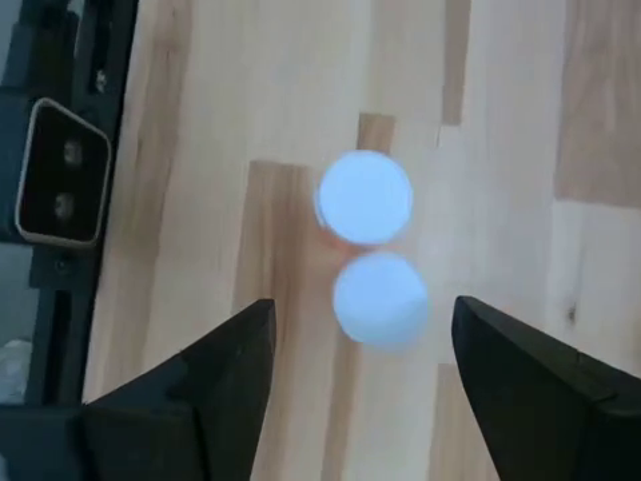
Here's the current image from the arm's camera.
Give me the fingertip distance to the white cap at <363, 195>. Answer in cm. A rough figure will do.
3 centimetres
